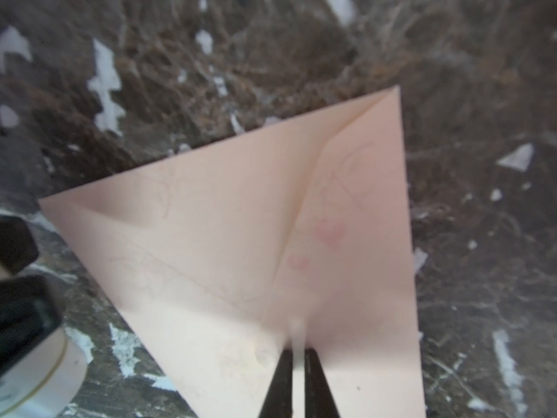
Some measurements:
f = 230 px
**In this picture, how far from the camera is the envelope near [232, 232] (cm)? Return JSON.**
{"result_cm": 7.4}

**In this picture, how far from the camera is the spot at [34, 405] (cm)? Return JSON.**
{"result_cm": 7.1}

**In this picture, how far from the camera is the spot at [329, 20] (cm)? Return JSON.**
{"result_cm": 4.9}

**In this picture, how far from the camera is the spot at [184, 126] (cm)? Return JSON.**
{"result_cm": 6.5}

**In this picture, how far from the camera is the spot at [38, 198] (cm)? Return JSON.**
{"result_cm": 8.4}

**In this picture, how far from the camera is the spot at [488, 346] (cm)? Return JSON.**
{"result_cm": 7.7}

